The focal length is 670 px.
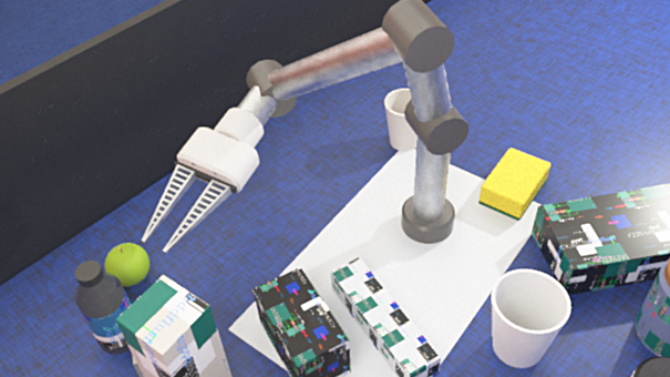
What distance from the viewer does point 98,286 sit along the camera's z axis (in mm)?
781

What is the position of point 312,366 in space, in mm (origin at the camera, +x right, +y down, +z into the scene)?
(-26, 204, 771)

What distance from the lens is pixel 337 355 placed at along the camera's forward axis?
2.571 ft

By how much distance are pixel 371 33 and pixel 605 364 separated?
19.10 inches

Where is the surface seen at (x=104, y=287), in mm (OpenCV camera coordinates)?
(-275, 118, 787)

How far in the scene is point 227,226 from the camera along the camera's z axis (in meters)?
1.00

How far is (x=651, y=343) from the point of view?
822 millimetres

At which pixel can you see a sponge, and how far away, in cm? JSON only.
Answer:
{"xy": [514, 184], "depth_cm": 98.6}

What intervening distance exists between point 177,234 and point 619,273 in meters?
0.56

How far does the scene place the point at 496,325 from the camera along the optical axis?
0.79m

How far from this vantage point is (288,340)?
0.78 meters

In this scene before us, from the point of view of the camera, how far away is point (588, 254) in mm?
868

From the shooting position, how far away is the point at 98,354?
86.0cm

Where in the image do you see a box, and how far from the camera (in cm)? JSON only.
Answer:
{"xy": [385, 324], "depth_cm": 82.9}

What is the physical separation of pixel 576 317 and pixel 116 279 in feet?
1.91

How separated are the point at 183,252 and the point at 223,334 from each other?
15.7cm
